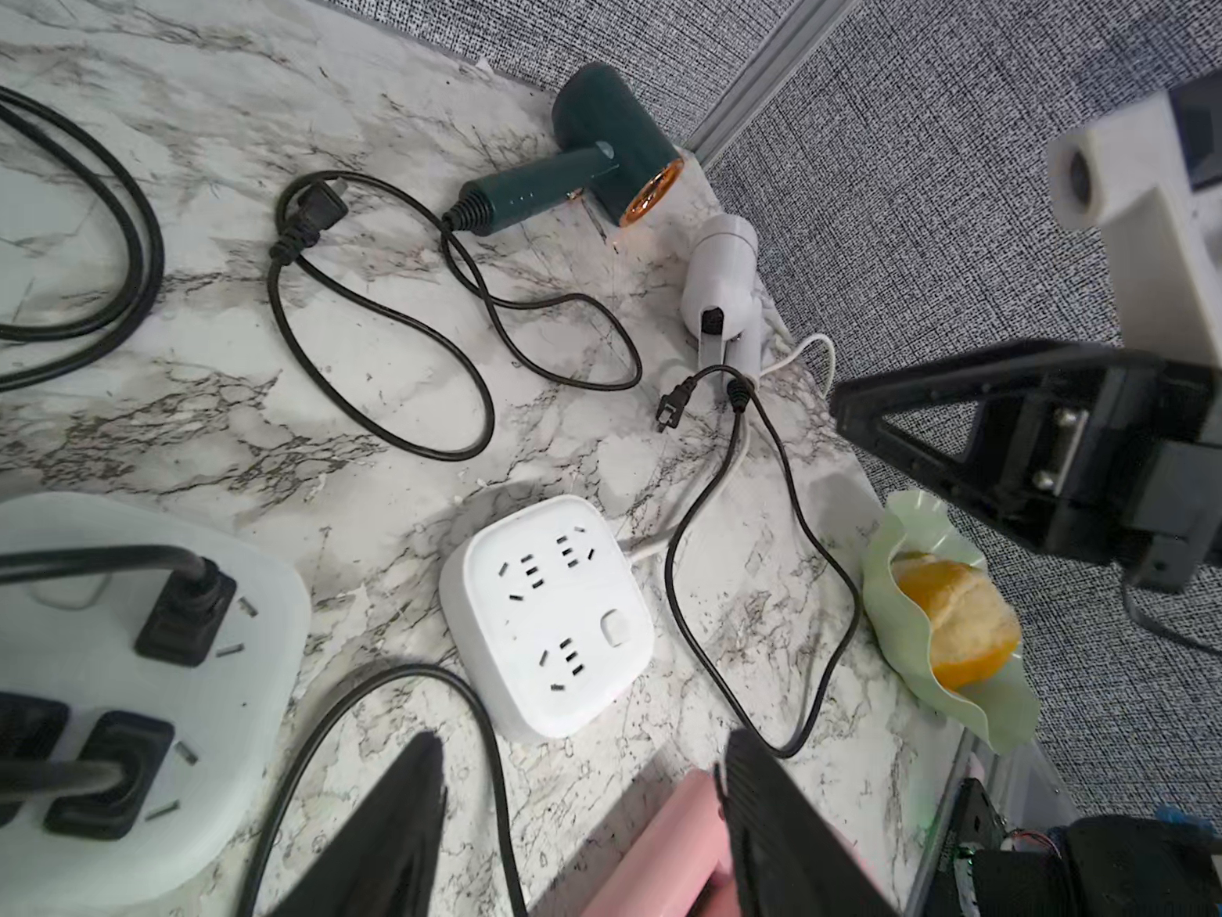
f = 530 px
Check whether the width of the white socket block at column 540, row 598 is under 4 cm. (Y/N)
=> N
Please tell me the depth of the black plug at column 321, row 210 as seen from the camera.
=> About 26.7 cm from the camera.
